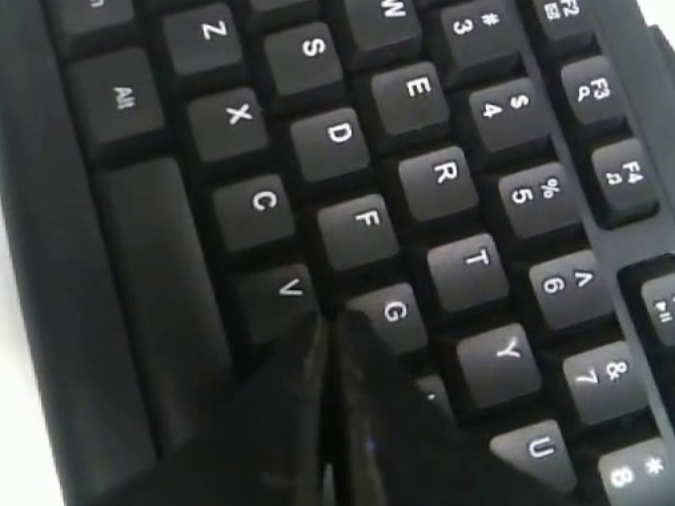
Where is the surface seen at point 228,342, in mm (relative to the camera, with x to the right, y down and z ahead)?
(-21, 17, 129)

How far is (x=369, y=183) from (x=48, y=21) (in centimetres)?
7.6

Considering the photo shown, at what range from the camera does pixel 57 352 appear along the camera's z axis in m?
0.130

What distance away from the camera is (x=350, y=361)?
0.316ft

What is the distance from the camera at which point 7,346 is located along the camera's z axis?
14.1cm

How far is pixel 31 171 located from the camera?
132mm

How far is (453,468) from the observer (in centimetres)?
6.8

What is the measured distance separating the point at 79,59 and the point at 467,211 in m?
0.086

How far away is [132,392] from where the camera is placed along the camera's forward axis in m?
0.129

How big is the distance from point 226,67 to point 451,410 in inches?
3.26

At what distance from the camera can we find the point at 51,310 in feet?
0.428

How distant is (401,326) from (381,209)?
0.94 inches

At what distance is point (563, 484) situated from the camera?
13.1 centimetres

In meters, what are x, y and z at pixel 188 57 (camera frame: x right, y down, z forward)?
(-0.031, -0.040, 0.133)

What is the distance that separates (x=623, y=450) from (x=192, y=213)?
0.316 feet

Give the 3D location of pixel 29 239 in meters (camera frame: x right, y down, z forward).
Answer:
(-0.062, -0.003, 0.132)

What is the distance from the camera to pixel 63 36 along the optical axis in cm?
13.3

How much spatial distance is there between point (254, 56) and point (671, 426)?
0.370ft
